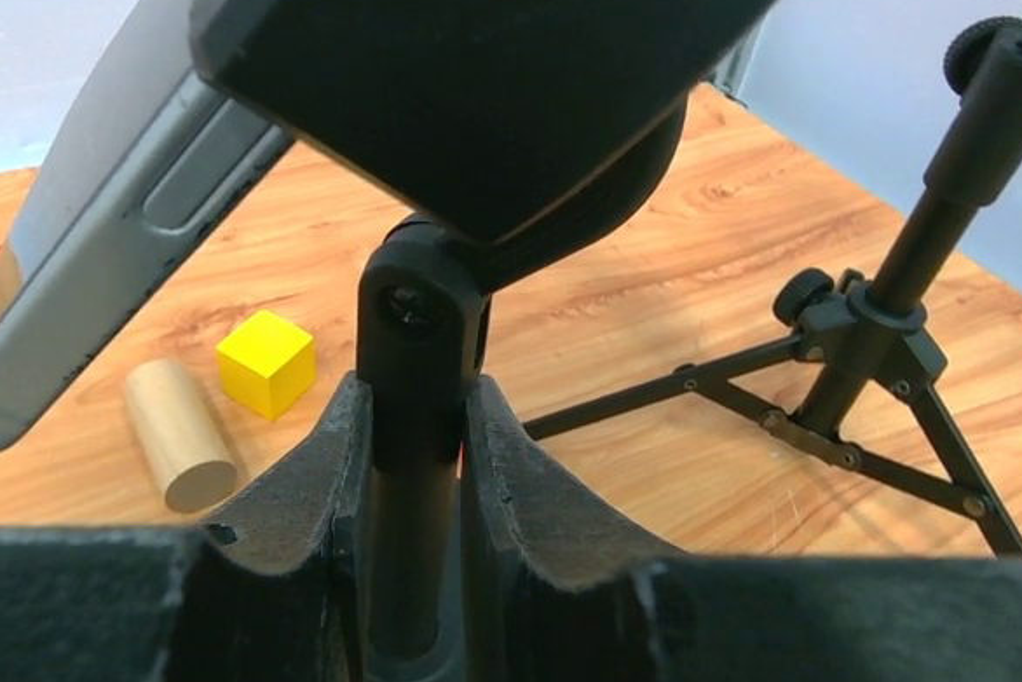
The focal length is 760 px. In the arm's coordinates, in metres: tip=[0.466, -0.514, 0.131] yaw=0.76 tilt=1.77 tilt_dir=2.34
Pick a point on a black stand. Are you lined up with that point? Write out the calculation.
Black stand: at (1017, 63)
Going straight down, the gripper lands at: (401, 652)
Error right in the image ~ 0.137 m
Error up in the image ~ 0.067 m
Image right, in the arm's axes = (cos(yaw), sin(yaw)) = (cos(0.76), sin(0.76)) = (0.725, 0.689)
Image up, in the arm's axes = (-sin(yaw), cos(yaw)) = (-0.689, 0.725)
Move = error right * image right + error up * image up = 0.137 * (0.725, 0.689) + 0.067 * (-0.689, 0.725) = (0.053, 0.143) m
New position = tip + move = (0.466, -0.514) + (0.053, 0.143) = (0.519, -0.371) m
Distance to move = sqrt(0.053**2 + 0.143**2) = 0.153 m
Lined up (within 0.02 m)? 0.153 >= 0.02, so no
